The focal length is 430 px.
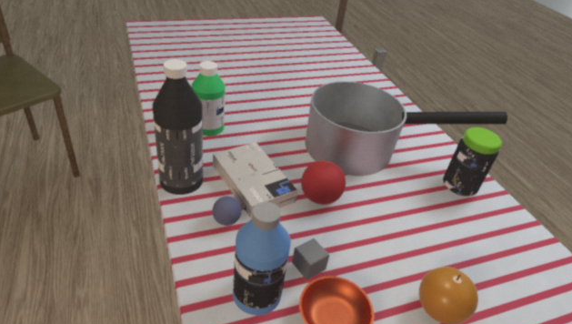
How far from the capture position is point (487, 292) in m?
0.591

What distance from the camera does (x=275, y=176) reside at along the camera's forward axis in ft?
2.258

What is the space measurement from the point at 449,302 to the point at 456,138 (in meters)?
2.269

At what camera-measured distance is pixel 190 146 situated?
618 millimetres

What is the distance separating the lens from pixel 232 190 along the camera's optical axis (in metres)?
0.682

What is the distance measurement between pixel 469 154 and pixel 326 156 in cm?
23.1

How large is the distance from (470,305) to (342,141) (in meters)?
0.313

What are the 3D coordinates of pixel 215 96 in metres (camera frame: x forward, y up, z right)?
(0.747, 0.114, -0.125)

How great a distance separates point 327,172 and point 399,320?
0.229 metres

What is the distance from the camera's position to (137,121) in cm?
237.0

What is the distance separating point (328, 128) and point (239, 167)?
0.162 meters

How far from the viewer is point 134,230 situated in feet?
5.827

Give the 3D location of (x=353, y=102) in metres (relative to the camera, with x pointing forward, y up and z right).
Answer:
(0.847, 0.118, 0.133)

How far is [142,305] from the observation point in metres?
1.522

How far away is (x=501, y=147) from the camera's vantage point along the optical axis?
257.4cm

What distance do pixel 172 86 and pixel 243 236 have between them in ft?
0.768

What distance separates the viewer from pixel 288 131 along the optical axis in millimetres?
836

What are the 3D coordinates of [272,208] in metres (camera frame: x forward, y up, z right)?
(0.459, -0.050, -0.015)
